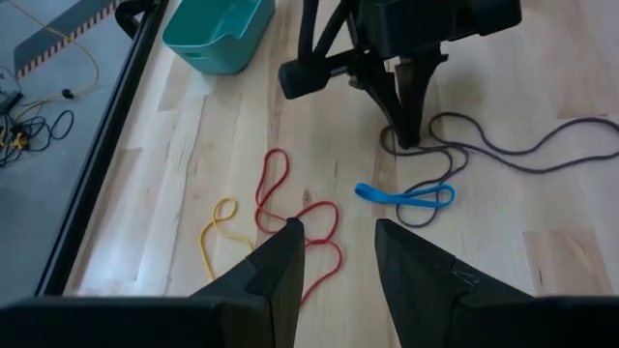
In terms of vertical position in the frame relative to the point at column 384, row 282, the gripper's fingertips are further up.
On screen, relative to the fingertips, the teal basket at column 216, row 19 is higher.
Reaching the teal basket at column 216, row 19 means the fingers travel 15.1 centimeters left, 11.6 centimeters up and 40.5 centimeters forward.
